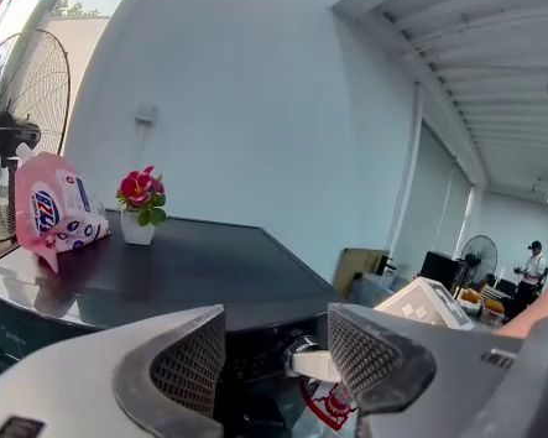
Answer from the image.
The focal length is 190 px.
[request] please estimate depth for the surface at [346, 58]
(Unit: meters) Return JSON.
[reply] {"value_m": 1.005}
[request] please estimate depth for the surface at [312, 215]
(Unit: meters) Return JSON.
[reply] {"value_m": 1.170}
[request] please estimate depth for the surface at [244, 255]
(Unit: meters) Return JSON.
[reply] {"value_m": 0.420}
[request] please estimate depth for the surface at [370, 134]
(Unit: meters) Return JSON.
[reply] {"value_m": 1.228}
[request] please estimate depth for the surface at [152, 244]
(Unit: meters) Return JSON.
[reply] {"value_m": 0.356}
